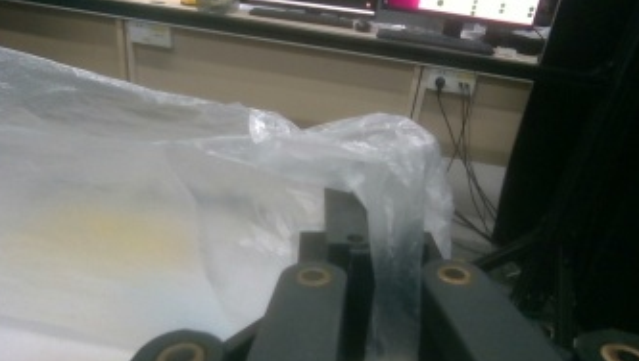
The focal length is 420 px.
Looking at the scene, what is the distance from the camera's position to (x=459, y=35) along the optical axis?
1826 millimetres

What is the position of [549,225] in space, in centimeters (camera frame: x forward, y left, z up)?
(126.9, -70.9, -13.8)

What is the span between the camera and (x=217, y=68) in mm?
1704

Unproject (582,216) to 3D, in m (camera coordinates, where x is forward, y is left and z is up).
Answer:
(1.199, -0.766, -0.103)

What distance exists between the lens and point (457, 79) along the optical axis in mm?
1582

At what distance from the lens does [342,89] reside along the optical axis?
1676 millimetres

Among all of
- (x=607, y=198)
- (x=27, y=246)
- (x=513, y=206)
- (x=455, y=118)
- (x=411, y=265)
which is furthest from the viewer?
(x=455, y=118)

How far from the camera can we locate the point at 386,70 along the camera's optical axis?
5.327 feet

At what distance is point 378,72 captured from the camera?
162.9 cm

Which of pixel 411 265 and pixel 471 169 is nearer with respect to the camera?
pixel 411 265

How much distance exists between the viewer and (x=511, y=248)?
1.364 meters

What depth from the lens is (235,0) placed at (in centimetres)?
194.5

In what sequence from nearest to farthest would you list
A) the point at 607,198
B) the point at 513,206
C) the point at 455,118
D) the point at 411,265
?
1. the point at 411,265
2. the point at 607,198
3. the point at 513,206
4. the point at 455,118

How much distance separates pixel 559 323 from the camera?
47.48 inches

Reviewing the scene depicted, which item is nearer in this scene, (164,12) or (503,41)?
(164,12)

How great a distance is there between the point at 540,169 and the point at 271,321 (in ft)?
4.629

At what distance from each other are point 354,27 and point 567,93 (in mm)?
898

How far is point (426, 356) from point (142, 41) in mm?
1877

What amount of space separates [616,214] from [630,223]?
0.049m

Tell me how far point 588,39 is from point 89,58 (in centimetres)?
181.1

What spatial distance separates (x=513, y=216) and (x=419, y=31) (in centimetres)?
90.5

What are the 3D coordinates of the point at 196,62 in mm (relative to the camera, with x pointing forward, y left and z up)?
(1705, 500, 482)

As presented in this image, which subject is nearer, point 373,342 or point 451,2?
point 373,342
